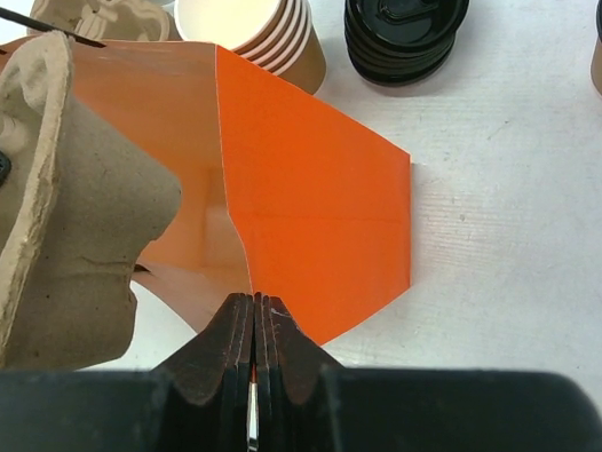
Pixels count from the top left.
Operator: If the camera were level and pointing due north, would the black lid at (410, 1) be toward the east or west? Format: JSON
Robot: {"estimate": "east"}
Operator: Suppose the black lid gets nudged to the left in the picture; would it end up more centred? Format: JSON
Robot: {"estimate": "yes"}
